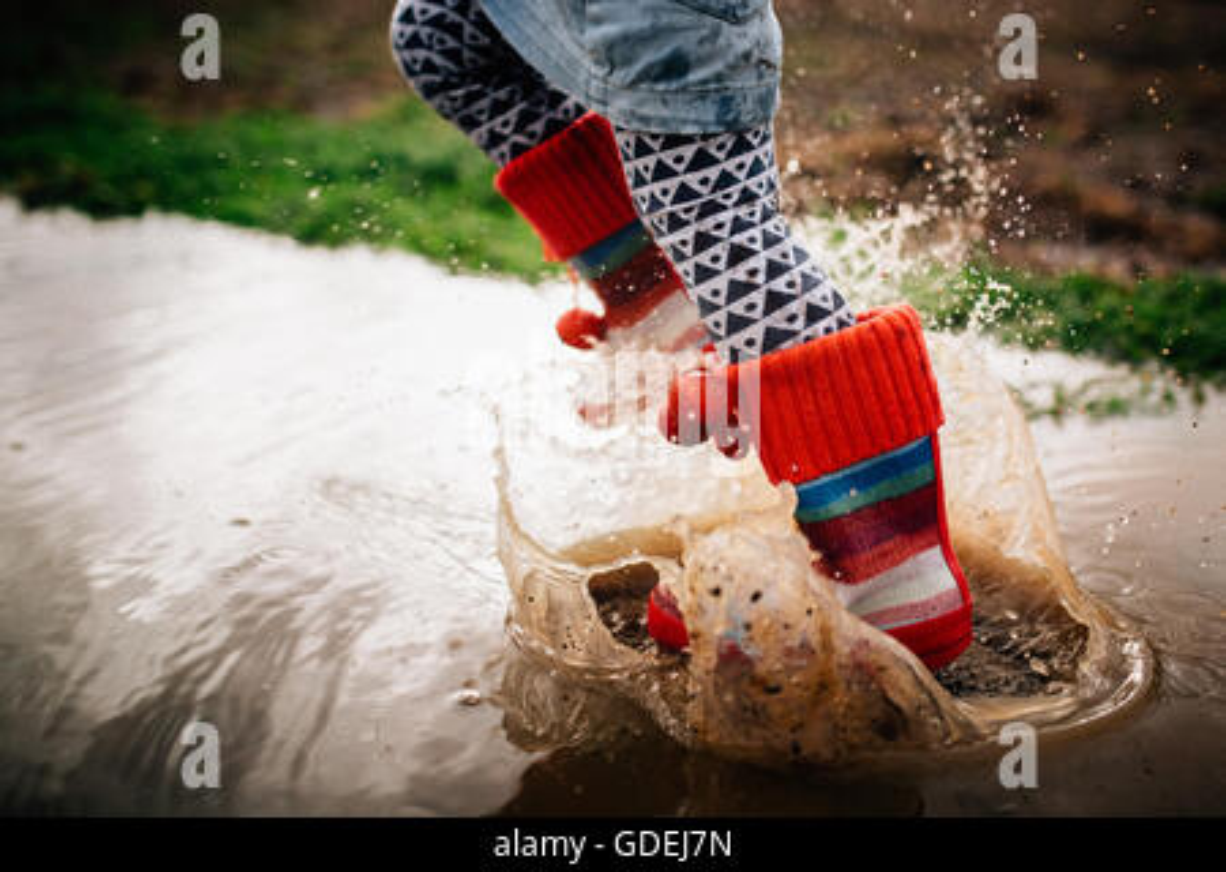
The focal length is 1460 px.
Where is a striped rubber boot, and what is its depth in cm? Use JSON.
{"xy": [848, 472], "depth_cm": 91.7}
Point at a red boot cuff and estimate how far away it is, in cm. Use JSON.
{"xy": [843, 396], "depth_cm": 89.5}
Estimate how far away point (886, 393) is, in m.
0.900
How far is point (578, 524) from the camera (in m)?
1.215
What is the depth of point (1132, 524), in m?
1.210
